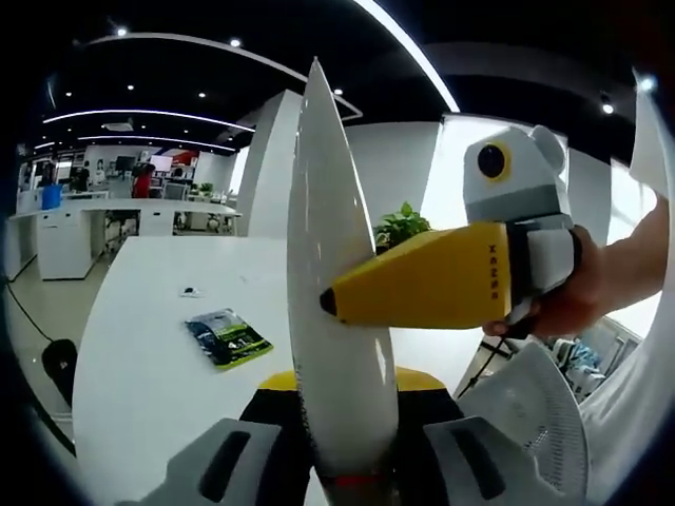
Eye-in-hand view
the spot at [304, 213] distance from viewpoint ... 66 mm.
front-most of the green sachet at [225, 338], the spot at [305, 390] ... The spot at [305, 390].
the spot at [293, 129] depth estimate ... 2510 mm.
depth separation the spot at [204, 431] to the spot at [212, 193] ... 4128 mm.
